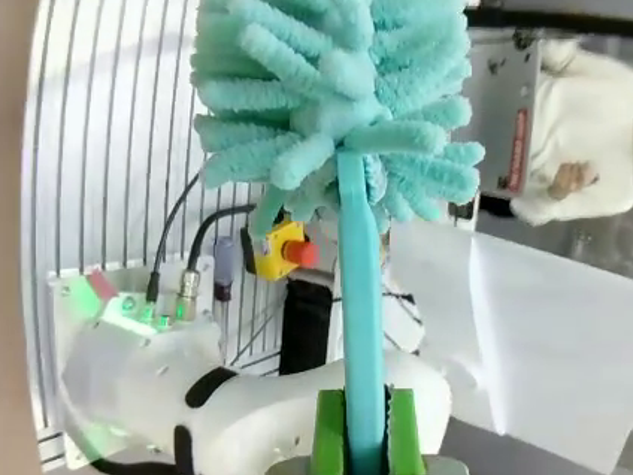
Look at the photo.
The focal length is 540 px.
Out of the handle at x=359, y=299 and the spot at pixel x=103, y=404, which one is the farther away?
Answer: The spot at pixel x=103, y=404
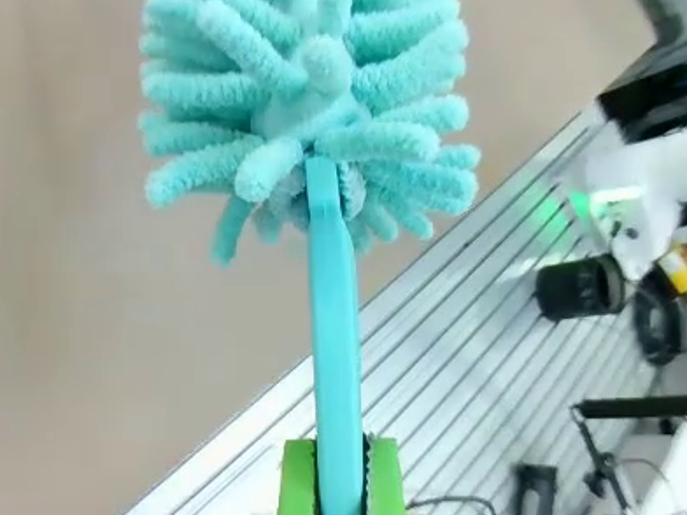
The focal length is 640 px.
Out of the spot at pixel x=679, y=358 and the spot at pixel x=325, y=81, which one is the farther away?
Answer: The spot at pixel x=679, y=358
